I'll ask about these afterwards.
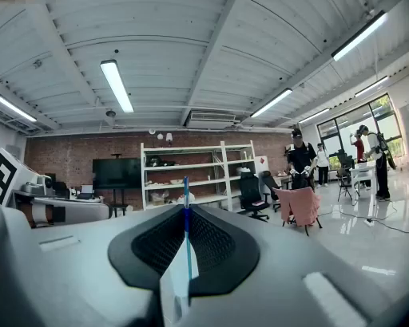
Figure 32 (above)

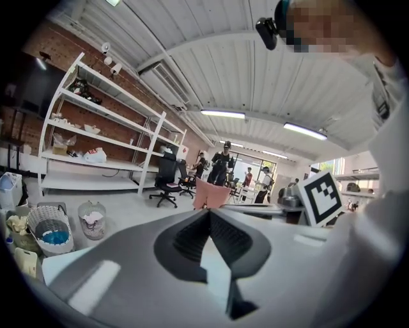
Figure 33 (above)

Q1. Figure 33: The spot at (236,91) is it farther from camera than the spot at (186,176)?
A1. No

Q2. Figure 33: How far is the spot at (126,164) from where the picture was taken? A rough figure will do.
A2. 1.7 metres

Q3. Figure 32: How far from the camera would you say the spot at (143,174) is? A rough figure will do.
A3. 2.4 metres

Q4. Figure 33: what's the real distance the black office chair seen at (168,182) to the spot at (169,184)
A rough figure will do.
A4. 0.2 metres

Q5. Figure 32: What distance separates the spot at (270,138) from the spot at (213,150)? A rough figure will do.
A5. 2.7 metres

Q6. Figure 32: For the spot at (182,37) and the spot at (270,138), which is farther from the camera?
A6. The spot at (270,138)

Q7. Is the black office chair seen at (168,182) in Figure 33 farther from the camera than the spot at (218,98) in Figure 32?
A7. No

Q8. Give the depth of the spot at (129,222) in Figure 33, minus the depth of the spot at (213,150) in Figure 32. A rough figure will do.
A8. -2.4 metres

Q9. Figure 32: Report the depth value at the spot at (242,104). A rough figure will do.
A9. 2.9 metres

